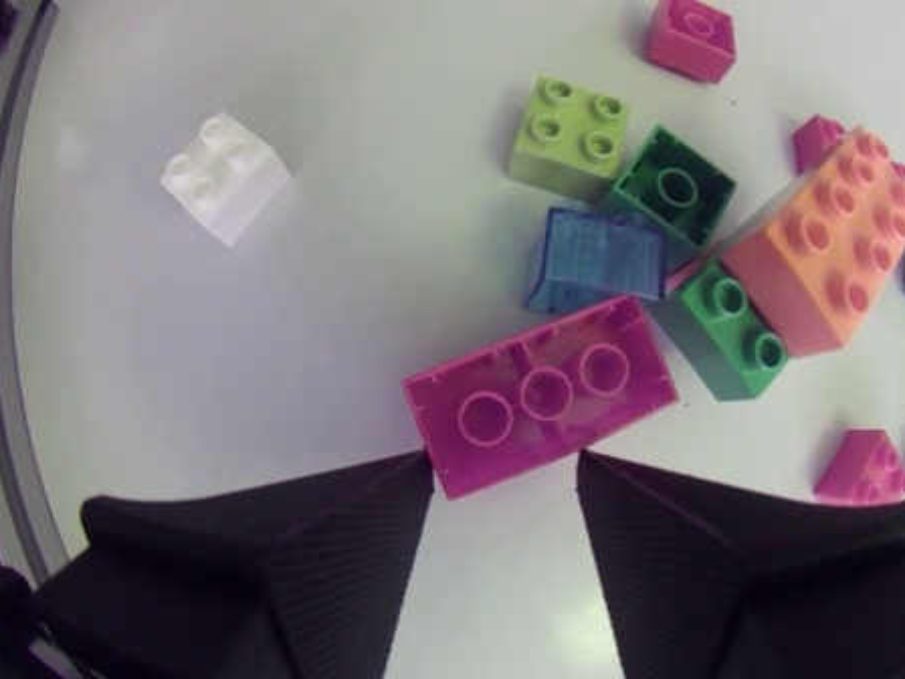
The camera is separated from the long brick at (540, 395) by 106 mm.
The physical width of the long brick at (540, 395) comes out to 30 mm.
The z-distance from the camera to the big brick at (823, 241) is 78 mm.
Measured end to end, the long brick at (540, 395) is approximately 60 mm.
